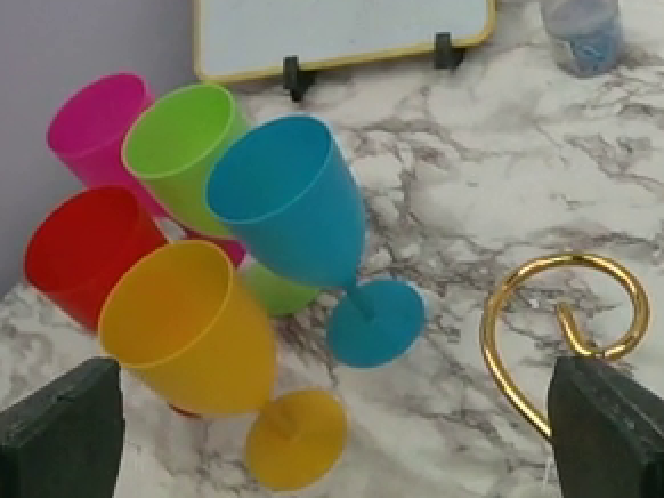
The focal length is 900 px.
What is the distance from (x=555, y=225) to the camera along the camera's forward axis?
63.0 centimetres

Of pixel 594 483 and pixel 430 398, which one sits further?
pixel 430 398

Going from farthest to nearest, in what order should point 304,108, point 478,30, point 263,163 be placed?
point 304,108 > point 478,30 > point 263,163

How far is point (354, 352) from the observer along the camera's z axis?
62.9cm

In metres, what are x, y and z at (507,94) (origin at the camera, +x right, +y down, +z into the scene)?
(0.145, -0.126, 0.733)

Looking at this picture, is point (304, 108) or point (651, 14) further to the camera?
point (304, 108)

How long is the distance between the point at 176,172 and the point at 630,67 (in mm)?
368

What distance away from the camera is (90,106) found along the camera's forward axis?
0.681 m

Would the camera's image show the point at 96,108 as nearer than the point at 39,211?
Yes

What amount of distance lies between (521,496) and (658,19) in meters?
0.415

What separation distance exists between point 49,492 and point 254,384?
0.401m

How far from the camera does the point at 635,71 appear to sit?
689 millimetres

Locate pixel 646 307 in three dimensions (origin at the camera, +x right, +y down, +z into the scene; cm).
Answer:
(19.8, 3.6, 55.3)

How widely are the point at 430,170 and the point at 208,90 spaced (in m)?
0.197

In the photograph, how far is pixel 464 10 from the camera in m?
0.757

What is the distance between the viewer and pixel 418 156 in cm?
72.8

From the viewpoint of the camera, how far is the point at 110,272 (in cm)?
54.1

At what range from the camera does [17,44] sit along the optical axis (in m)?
0.823

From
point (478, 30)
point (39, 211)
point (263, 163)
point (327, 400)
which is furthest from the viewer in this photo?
point (39, 211)

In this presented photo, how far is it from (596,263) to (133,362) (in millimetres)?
303

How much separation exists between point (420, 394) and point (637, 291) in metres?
0.155

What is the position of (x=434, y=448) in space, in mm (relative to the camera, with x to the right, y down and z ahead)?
(64, 125, 558)

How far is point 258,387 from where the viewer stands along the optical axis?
516mm
